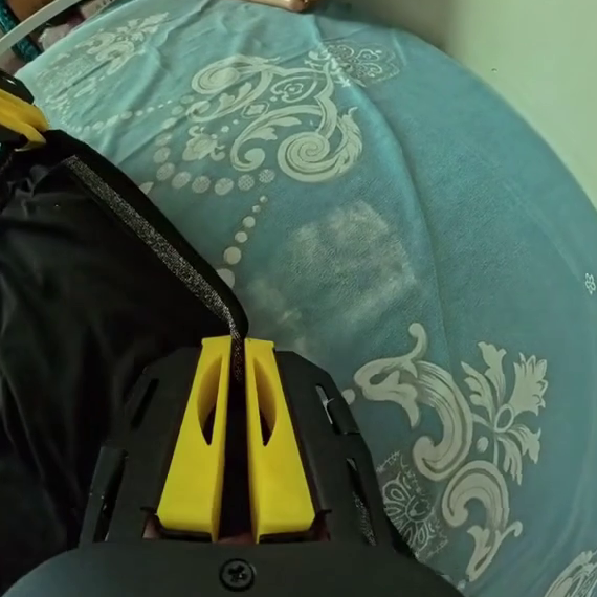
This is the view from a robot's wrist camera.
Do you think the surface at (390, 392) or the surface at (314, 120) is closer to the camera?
surface at (390, 392)

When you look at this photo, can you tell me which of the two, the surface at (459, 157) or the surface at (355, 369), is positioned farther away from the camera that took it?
surface at (459, 157)

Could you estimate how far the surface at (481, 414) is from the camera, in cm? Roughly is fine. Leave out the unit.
27

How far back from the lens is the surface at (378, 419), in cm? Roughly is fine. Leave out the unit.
26

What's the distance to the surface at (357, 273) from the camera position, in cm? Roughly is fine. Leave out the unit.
30

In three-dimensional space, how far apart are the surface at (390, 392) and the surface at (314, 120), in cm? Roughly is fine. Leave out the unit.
34

